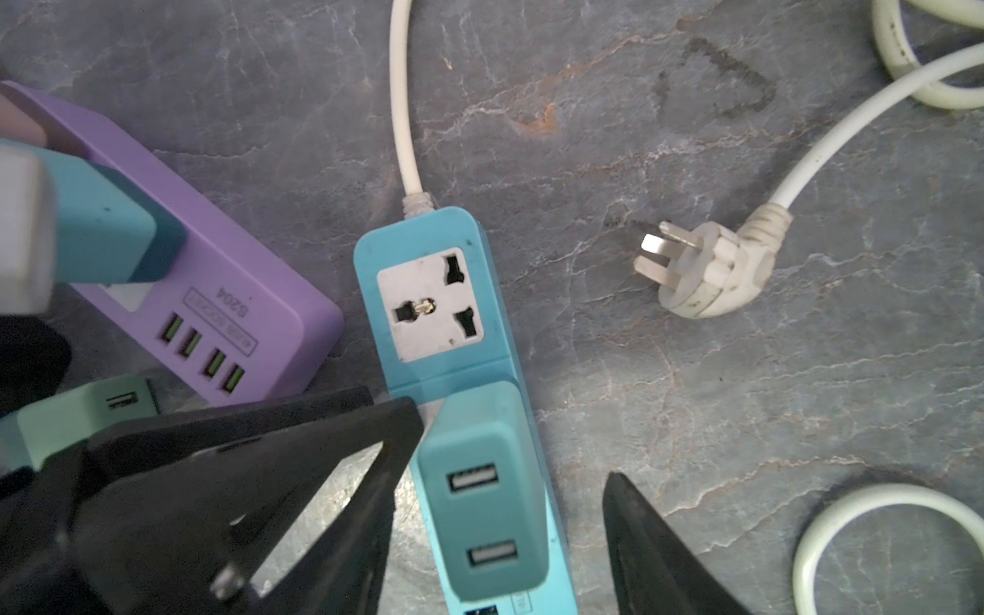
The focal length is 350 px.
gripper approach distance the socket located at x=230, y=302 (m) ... 0.058
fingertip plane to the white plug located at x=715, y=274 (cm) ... 4.8
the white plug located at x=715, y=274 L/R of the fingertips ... right
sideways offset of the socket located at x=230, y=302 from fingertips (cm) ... 10.1 left
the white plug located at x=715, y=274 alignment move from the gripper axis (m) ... 0.077 right, 0.040 up
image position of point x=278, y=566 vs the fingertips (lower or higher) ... lower
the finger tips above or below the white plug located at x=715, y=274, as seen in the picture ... below
